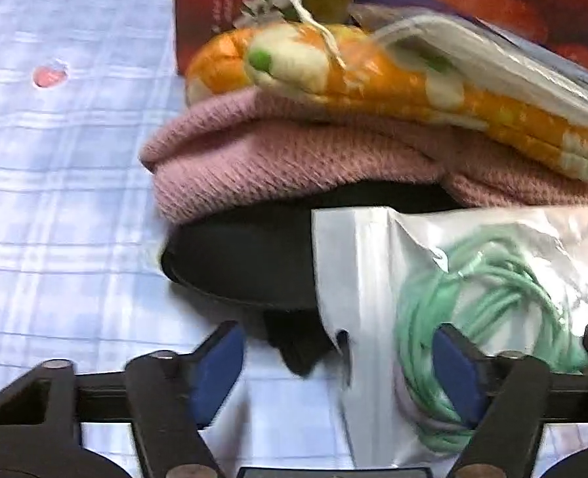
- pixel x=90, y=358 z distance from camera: 19.8 centimeters
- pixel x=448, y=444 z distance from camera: 17.5 centimeters
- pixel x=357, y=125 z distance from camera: 18.7 centimeters
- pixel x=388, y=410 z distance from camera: 17.4 centimeters
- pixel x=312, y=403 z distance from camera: 19.4 centimeters
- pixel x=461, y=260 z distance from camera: 18.2 centimeters
